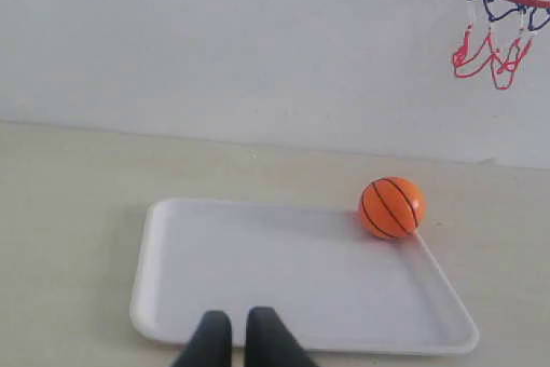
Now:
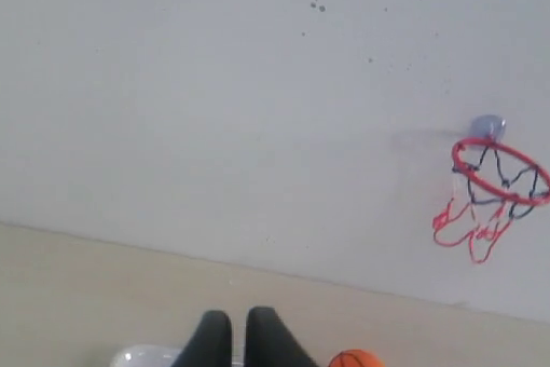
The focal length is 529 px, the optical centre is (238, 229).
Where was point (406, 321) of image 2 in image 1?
[435, 172]
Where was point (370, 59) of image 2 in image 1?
out of view
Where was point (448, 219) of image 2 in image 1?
[467, 54]
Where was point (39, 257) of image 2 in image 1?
[63, 146]
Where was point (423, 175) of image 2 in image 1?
[436, 10]
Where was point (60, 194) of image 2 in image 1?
[75, 84]
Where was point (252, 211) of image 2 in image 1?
[267, 76]
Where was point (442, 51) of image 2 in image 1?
out of view
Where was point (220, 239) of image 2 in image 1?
[238, 113]
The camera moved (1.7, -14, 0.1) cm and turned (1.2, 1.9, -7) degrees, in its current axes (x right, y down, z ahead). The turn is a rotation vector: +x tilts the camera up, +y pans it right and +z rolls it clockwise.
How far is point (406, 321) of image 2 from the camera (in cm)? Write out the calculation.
Same point in image 1: (435, 172)
Lens distortion: small
Without the rotation = (435, 172) rotated by (-1.2, -1.9, 7) degrees = (420, 207)
Disparity in y = 207 - 321 = -114 px
Pixels from centre = 207 - 229 = -22 px
Depth = (focal length * move down - pixels from centre * move ahead) / disparity = (529 * (-14) - (-22) * 0.1) / (-114) = (-7406 - (-2.2)) / (-114) = -7403.8 / (-114) = 64.9 cm
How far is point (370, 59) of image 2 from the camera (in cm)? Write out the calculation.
Same point in image 1: out of view, so can't triangulate
Depth ~ 53.3 cm
